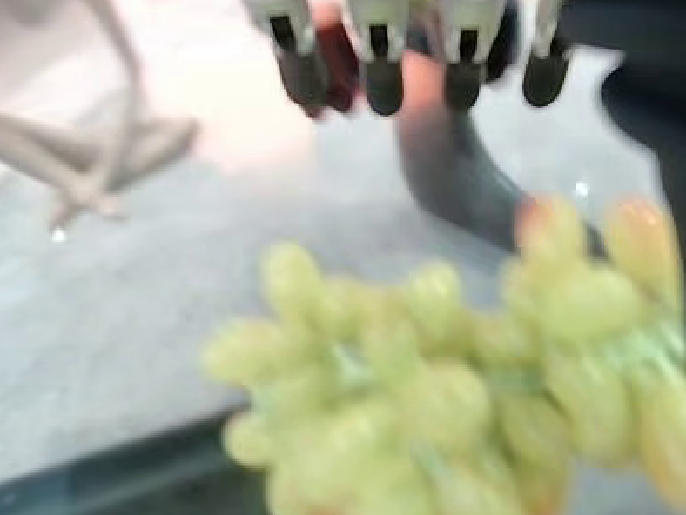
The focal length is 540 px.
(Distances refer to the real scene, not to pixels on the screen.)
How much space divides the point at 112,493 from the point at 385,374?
0.155 meters

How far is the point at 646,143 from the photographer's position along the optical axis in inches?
2.26

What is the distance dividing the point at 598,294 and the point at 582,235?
2.9 cm

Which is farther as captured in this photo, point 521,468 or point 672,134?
point 521,468

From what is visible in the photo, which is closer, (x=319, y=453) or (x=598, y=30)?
(x=598, y=30)

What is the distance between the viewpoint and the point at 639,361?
0.451 feet

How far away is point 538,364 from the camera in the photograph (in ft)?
0.489

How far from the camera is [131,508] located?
9.36 inches

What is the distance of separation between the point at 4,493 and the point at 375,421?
203 mm

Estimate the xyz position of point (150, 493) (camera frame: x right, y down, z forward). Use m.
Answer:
(-0.077, 0.097, 0.241)

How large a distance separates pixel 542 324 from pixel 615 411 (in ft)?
0.097

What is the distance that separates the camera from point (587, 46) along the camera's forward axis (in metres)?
0.058

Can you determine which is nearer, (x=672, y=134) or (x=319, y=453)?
(x=672, y=134)

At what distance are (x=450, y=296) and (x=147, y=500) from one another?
0.160 m

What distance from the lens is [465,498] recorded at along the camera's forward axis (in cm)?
12.9

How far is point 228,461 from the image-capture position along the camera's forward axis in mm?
239

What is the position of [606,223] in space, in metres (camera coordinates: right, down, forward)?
(0.077, -0.010, 0.151)

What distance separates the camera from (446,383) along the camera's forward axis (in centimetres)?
13.1

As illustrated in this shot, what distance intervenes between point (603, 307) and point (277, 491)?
10.3 centimetres

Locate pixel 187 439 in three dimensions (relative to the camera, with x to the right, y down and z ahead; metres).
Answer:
(-0.066, 0.079, 0.251)

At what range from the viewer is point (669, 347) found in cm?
13.7
